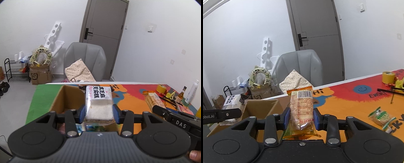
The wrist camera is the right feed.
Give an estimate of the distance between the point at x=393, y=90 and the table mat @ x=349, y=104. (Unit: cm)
around 25.7 cm
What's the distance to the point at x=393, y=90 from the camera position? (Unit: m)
around 0.382 m
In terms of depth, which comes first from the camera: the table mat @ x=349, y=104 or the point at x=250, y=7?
the table mat @ x=349, y=104
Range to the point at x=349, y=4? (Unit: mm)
around 1154 mm
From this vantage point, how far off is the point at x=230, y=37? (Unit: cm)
around 163.9 cm
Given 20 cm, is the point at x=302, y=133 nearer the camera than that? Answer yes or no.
yes
